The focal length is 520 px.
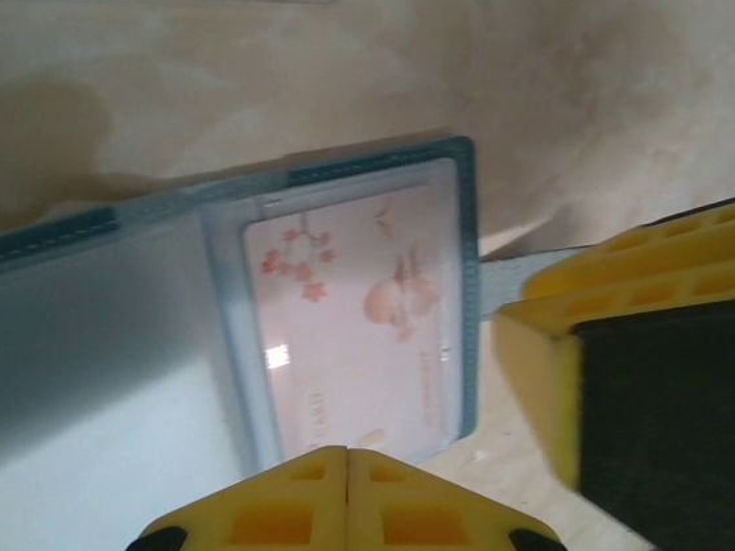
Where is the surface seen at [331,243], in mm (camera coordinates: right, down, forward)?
(-9, -8, 129)

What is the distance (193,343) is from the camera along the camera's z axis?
0.119m

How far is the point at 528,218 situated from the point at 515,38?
57 millimetres

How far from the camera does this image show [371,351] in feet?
0.475

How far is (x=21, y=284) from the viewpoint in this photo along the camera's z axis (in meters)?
0.103

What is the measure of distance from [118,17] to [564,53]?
0.428ft

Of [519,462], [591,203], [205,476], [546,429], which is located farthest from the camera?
[519,462]

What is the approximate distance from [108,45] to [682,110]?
0.205m

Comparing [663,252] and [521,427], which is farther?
[521,427]

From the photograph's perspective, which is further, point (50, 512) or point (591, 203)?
point (591, 203)

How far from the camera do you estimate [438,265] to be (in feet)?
0.494

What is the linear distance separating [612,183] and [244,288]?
148mm

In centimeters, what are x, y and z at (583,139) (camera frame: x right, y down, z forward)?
(7.4, -4.7, 18.2)

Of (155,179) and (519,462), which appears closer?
(155,179)

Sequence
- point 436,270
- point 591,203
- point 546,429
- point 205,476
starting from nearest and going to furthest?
point 546,429 < point 205,476 < point 436,270 < point 591,203

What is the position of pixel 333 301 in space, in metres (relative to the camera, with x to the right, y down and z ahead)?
(-0.009, 0.007, 0.134)

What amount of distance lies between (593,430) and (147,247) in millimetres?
99

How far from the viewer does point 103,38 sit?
100 millimetres

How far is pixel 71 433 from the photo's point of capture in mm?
113

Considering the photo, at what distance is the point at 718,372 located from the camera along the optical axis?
0.079 m

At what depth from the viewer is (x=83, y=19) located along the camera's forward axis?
9.7 centimetres

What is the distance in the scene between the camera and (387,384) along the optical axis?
0.498 ft

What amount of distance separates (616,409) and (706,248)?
48mm
